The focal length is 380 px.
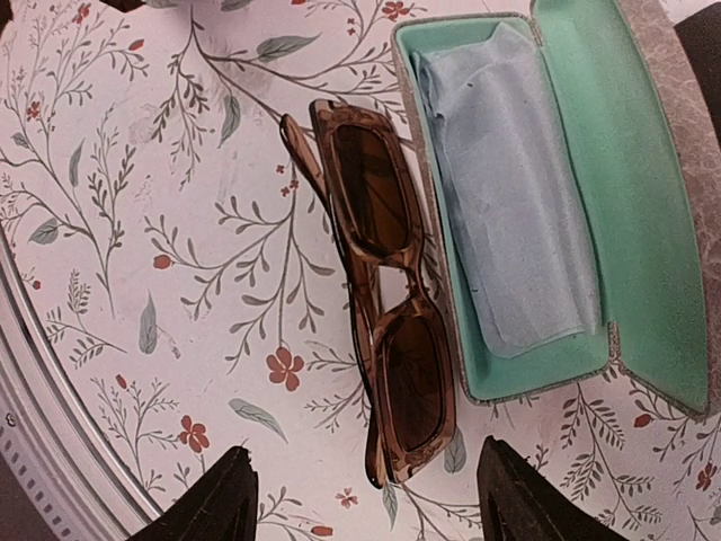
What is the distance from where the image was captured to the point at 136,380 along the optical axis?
0.169 metres

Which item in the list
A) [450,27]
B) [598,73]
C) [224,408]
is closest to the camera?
[598,73]

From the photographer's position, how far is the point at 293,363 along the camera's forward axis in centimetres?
16.1

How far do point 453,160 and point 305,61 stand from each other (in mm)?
85

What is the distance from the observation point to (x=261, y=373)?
16.2cm

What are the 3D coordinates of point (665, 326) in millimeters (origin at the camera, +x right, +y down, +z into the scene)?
(100, 19, 99)

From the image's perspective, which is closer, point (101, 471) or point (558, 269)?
point (558, 269)

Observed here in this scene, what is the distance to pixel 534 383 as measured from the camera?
0.137 m

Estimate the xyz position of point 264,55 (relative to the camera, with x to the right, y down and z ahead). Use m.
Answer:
(-0.048, -0.104, 0.164)

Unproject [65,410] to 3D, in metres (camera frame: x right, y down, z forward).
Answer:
(-0.179, 0.086, 0.174)

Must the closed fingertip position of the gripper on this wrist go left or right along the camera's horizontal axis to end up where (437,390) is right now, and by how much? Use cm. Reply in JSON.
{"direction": "right", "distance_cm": 2.9}

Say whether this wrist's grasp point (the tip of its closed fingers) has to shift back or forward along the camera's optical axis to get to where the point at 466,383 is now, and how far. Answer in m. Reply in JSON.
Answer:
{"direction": "forward", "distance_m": 0.044}

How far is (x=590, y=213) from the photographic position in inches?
5.00

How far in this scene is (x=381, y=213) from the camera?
0.518 feet

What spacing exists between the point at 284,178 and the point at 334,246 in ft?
0.122

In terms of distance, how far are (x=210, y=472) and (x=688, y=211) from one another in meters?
0.133

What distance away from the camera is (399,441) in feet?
0.417

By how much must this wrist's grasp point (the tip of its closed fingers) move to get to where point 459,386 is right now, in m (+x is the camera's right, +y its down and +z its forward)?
(0.040, -0.003, 0.061)

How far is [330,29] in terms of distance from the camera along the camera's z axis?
0.529ft

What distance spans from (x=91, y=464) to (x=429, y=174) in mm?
247

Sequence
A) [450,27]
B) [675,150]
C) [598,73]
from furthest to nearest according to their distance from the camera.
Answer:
[450,27] > [598,73] > [675,150]

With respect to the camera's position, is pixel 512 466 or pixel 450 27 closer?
pixel 512 466

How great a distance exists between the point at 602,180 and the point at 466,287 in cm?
6.9

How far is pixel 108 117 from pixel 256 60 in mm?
93

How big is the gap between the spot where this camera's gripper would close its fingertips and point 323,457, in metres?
0.076

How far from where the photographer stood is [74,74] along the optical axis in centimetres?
17.6

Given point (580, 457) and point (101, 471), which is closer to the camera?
point (580, 457)
